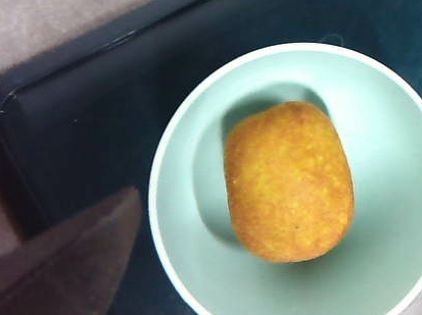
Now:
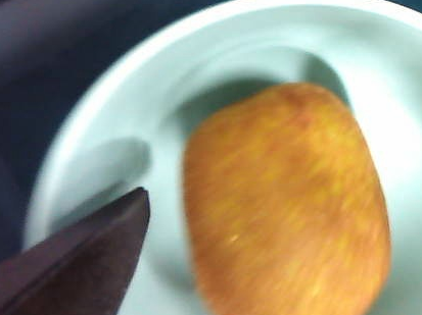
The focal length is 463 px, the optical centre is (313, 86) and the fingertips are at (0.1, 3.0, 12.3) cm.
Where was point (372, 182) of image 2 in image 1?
[342, 159]
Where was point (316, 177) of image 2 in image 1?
[307, 151]
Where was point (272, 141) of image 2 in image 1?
[281, 130]
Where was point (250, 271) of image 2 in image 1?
[267, 209]
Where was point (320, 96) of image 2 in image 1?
[309, 107]
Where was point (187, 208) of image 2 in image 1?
[227, 175]
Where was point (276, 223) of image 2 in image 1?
[283, 179]
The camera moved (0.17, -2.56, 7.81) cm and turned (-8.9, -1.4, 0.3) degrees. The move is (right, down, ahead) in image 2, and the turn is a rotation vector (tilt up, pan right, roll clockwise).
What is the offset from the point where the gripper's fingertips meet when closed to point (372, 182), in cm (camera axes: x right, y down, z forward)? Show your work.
Same point in image 1: (342, 159)
Lens distortion: small
With the camera's turn undone = (342, 159) rotated by (8.9, 1.4, -0.3) degrees = (353, 86)
Shift in y = 86 - 182 = -96 px
Pixels from centre = 86 - 86 = 0 px
Depth = (focal length * move down - pixels from centre * move ahead) / shift = (463 * (-2.56) - 0 * 7.81) / (-96) = (-1185.28 - 0) / (-96) = -1185.28 / (-96) = 12.3 cm
Right of the camera = (x - centre x) * depth / focal length = (372 - 313) * 12.3 / 463 = 1.6 cm
Down from the camera = (y - centre y) * depth / focal length = (182 - 86) * 12.3 / 463 = 2.6 cm
Offset = (right, down, depth) - fingertips = (1.6, 2.6, 12.3) - (0.1, 3.0, 12.3) = (1.5, -0.4, 0.0) cm
Would closing now pinch that exact spot? yes
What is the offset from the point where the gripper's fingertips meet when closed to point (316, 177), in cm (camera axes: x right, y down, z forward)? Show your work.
Same point in image 1: (307, 151)
Lens distortion: small
With the camera's turn undone = (307, 151) rotated by (8.9, 1.4, -0.3) degrees = (318, 79)
Shift in y = 79 - 177 = -98 px
Pixels from centre = 79 - 86 = -7 px
Depth = (focal length * move down - pixels from centre * move ahead) / shift = (463 * (-2.56) - (-7) * 7.81) / (-98) = (-1185.28 - (-54.67)) / (-98) = -1130.61 / (-98) = 11.5 cm
Right of the camera = (x - centre x) * depth / focal length = (316 - 313) * 11.5 / 463 = 0.1 cm
Down from the camera = (y - centre y) * depth / focal length = (177 - 86) * 11.5 / 463 = 2.3 cm
Offset = (right, down, depth) - fingertips = (0.1, 2.3, 11.5) - (0.1, 3.0, 12.3) = (0.0, -0.7, -0.8) cm
Would closing now pinch that exact spot? yes
